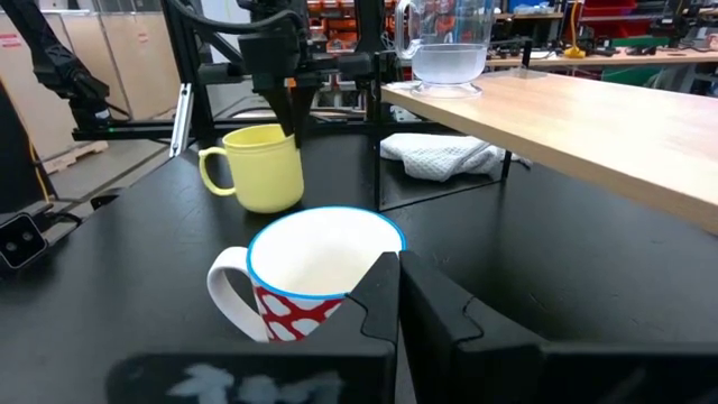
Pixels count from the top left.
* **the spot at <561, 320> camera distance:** 28.1 cm
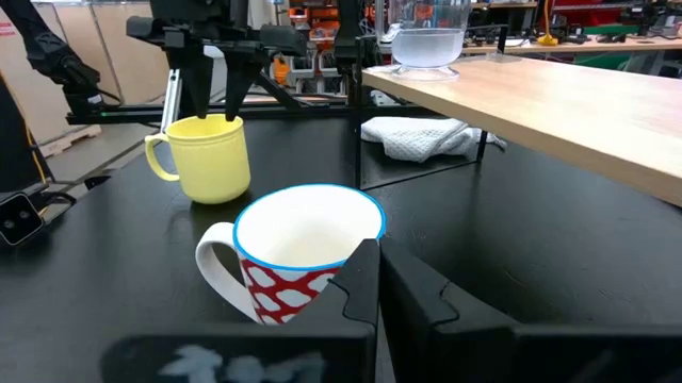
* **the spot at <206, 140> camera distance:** 37.4 cm
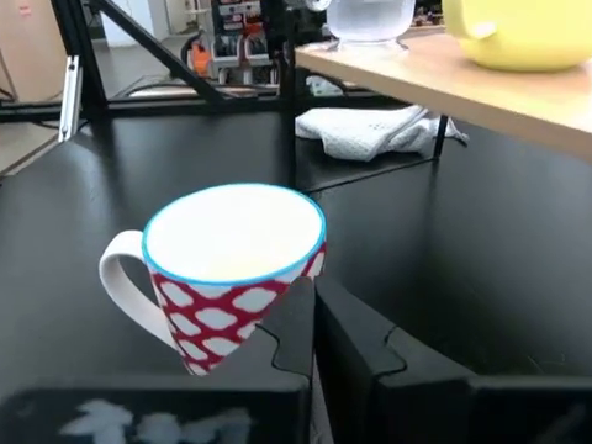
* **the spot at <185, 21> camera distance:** 459.9 cm
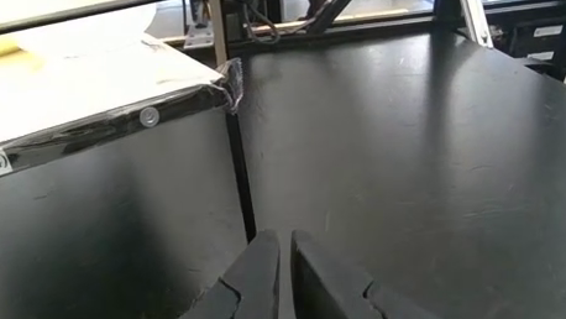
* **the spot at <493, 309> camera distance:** 22.3 cm
